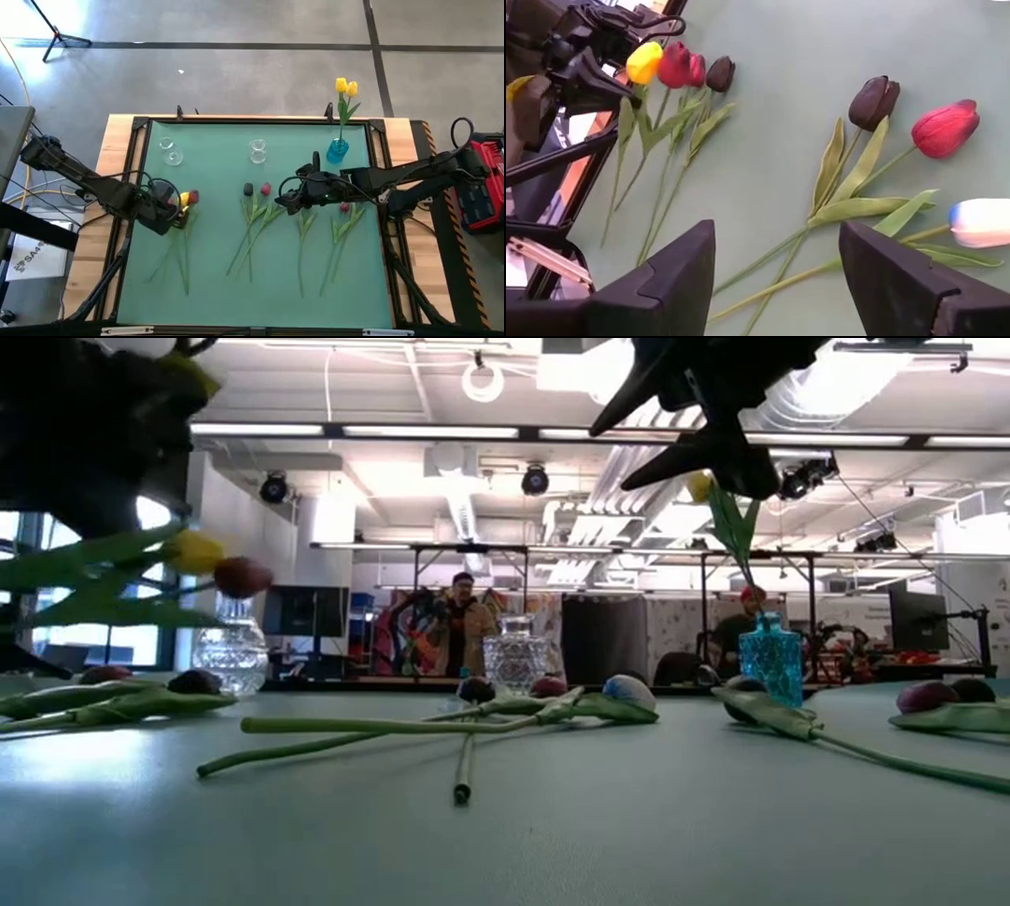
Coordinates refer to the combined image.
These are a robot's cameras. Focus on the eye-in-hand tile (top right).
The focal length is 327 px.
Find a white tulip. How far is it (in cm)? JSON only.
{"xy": [993, 222], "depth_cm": 19.9}
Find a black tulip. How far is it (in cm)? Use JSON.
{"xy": [874, 100], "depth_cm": 26.8}
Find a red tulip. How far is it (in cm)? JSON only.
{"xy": [944, 127], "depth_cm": 23.0}
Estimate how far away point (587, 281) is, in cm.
55.6
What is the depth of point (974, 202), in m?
0.21
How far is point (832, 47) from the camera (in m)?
0.34
